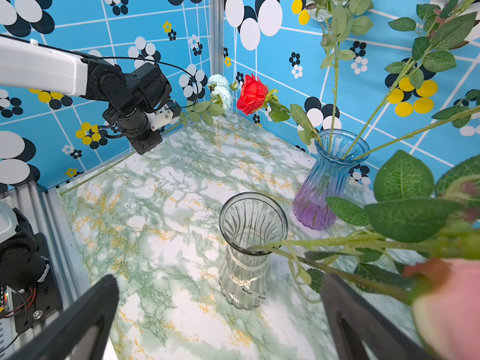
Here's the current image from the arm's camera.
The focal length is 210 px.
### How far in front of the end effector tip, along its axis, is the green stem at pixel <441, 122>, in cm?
~22.3cm

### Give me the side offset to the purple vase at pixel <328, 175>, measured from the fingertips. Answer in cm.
Right by 23.1cm

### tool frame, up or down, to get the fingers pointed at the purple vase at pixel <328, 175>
Down

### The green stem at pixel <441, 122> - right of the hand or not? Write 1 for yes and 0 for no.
1

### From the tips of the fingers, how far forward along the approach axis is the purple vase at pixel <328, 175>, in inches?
~12.7in

